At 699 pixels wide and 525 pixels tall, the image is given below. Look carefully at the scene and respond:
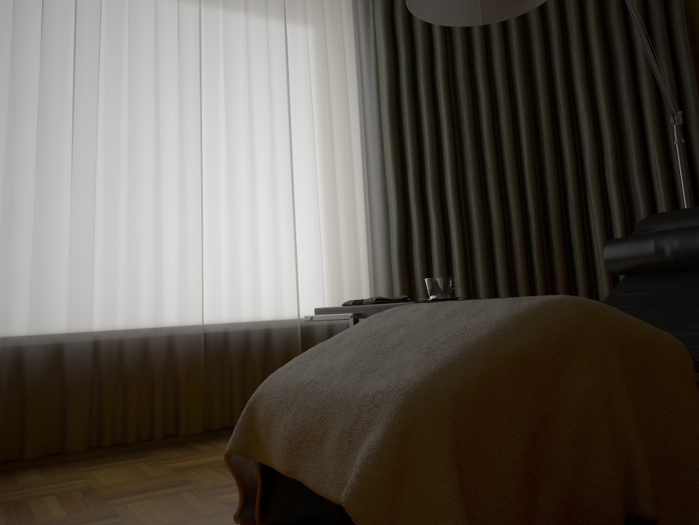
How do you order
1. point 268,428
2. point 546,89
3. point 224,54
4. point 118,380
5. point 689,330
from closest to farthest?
point 268,428, point 689,330, point 118,380, point 224,54, point 546,89

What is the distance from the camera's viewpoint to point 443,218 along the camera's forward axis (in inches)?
127

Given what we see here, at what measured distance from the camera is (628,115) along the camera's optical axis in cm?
303

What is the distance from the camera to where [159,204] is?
2.71 m

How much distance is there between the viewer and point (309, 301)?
3.10 meters

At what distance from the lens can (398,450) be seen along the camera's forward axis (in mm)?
1060

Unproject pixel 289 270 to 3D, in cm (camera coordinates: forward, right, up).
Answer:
(303, -28, -4)

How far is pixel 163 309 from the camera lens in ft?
8.87

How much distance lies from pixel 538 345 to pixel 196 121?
208cm

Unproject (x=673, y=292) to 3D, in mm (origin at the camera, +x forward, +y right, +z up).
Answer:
(2044, 1016, -92)

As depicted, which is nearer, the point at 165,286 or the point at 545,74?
the point at 165,286

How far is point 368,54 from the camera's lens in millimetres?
3390

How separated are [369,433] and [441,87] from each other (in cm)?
244

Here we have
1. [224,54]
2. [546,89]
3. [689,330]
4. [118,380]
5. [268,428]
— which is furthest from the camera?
[546,89]

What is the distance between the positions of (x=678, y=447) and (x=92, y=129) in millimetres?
2314

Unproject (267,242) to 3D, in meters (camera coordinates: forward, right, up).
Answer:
(3.01, -0.38, 0.10)

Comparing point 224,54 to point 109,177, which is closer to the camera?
point 109,177

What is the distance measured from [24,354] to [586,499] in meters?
2.05

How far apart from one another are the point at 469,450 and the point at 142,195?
202 cm

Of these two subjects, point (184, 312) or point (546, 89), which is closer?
point (184, 312)

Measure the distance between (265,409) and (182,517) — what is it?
0.49 m

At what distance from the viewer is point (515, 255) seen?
3.13 meters

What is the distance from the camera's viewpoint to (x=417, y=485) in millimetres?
1061
